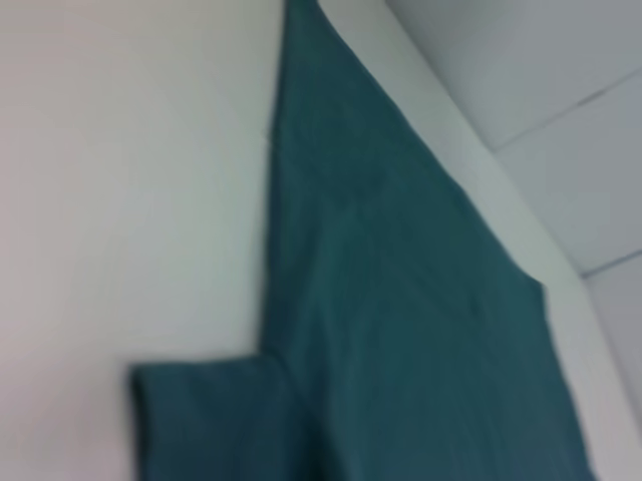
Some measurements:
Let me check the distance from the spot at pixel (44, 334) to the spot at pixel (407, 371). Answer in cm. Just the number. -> 25.7
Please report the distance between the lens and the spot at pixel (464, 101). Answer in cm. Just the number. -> 95.1
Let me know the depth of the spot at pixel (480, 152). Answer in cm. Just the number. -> 94.8
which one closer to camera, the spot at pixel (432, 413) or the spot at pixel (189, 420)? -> spot at pixel (189, 420)
